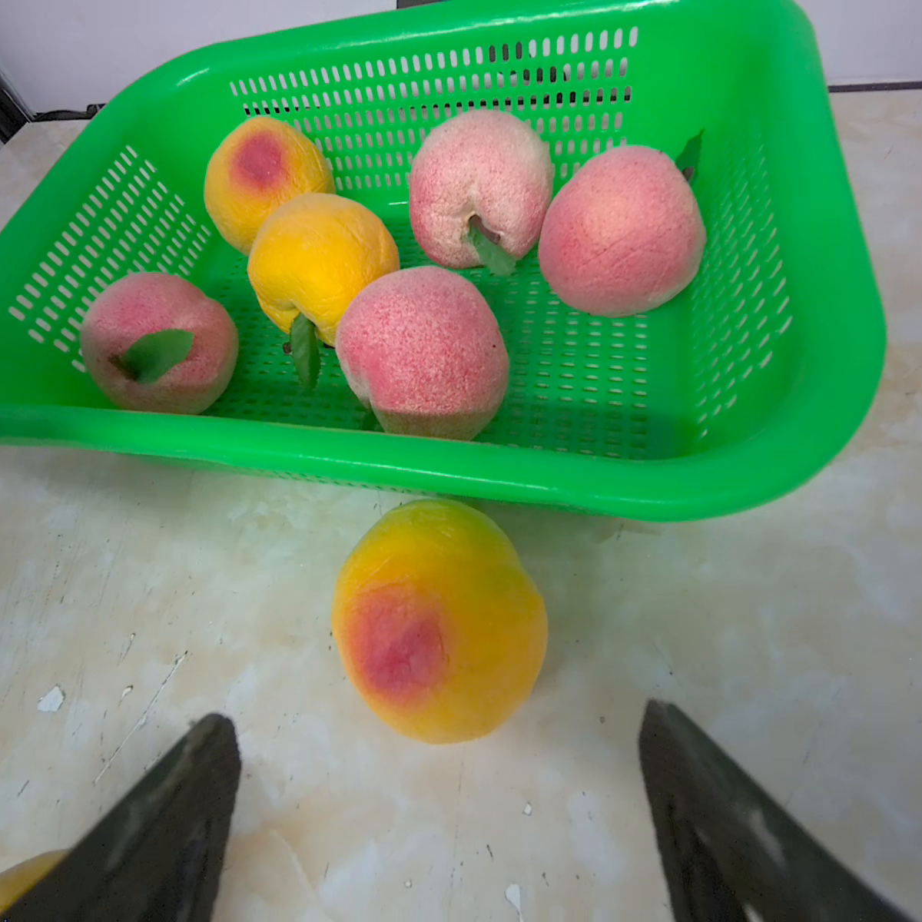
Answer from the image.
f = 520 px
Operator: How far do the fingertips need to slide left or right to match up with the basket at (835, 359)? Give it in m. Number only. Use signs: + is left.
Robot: -0.111
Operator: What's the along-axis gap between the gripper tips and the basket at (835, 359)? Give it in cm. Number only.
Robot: 7.9
